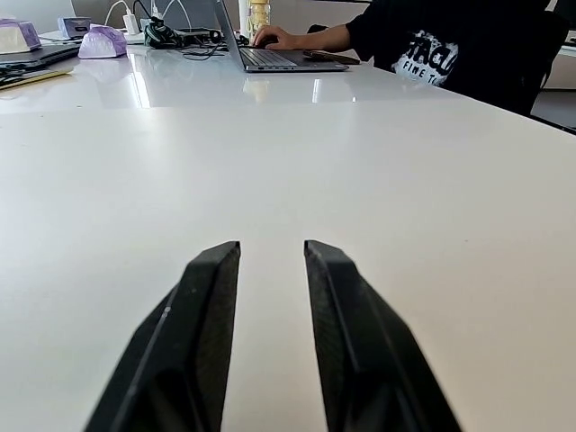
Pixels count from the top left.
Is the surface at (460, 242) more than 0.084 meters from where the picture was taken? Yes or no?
Yes
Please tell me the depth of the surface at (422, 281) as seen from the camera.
That's 14.8 centimeters.
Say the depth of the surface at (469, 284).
About 14.7 centimeters.
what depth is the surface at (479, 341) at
12.2 centimeters or so.
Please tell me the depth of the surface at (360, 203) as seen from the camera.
Its depth is about 20.1 centimeters.
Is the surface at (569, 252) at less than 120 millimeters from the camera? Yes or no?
No
